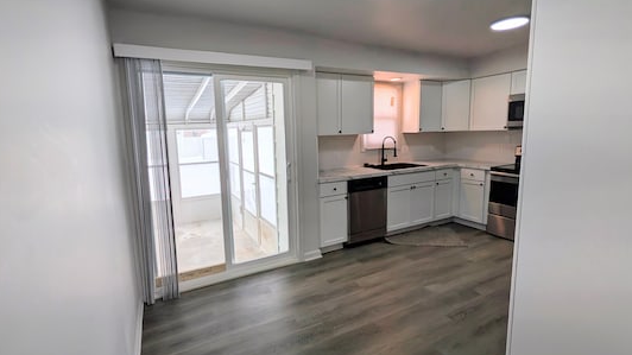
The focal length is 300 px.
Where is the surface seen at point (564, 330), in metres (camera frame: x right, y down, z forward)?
(1.12, 0.69, 1.49)

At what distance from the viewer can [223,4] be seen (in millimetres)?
2290

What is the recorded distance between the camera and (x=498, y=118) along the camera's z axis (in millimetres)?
4323

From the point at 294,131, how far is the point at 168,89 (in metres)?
2.02

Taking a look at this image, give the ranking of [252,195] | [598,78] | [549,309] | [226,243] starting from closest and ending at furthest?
[598,78]
[549,309]
[226,243]
[252,195]

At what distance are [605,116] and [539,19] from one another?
51 cm

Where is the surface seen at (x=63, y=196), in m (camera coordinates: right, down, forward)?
(-0.67, 0.05, 0.76)

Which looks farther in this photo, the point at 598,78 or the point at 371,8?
the point at 371,8

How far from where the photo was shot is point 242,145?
349cm

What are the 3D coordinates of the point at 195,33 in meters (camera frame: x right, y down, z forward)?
(-1.06, -1.26, 2.55)

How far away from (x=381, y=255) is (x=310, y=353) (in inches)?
70.2

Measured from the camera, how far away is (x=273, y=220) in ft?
11.5

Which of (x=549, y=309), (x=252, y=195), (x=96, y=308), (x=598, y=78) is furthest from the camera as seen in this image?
(x=252, y=195)

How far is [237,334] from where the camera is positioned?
225 centimetres

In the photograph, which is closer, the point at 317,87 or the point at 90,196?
the point at 90,196

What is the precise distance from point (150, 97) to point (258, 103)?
1.18 m

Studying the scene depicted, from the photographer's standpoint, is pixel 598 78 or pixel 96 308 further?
pixel 598 78

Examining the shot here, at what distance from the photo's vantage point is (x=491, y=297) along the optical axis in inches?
110

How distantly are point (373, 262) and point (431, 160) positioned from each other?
2.48 m

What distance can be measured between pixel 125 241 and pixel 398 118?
162 inches

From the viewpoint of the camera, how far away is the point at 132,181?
2.40m

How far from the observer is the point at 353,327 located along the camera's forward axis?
2.36 meters

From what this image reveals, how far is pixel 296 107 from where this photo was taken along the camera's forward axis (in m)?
3.17
